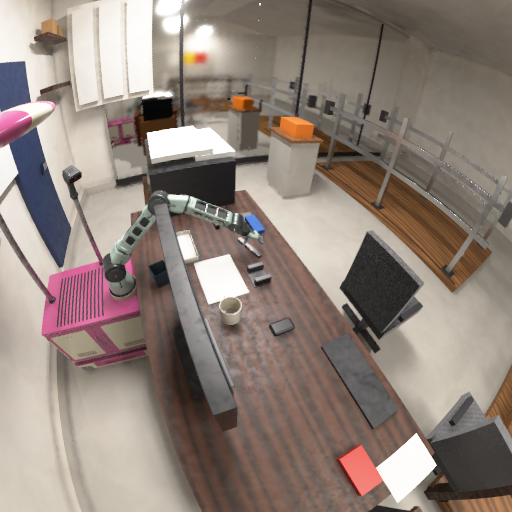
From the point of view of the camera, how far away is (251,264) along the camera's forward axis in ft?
4.419

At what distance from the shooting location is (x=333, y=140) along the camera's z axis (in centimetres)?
379.7

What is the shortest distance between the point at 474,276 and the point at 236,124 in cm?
431.2

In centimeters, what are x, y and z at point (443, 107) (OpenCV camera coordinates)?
(469.5, -371.8, 412.5)

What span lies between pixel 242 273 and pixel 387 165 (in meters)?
2.836

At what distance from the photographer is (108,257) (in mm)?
1208

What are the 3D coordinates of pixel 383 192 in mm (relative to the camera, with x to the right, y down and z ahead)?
(1849, -921, 3179)

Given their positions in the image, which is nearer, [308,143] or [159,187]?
[159,187]

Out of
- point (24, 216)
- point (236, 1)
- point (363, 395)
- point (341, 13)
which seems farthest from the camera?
point (341, 13)

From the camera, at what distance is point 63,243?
2.159 m

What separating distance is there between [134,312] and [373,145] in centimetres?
586.8

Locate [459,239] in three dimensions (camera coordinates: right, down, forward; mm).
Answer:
(3281, -266, 3035)

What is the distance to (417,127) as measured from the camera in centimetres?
508.7

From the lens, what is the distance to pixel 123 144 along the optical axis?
117.24 inches

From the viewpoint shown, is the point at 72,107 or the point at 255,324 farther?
the point at 72,107

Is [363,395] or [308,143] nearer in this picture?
[363,395]

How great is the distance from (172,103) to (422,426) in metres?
4.593

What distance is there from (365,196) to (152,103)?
3.468 meters

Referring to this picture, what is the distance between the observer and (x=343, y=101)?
3300mm

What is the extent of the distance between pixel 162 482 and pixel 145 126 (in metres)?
3.947

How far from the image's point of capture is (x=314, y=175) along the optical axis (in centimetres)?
410.6

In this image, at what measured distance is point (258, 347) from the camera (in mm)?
1058

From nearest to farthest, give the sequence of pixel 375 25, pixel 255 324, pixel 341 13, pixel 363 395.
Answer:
pixel 363 395
pixel 255 324
pixel 341 13
pixel 375 25
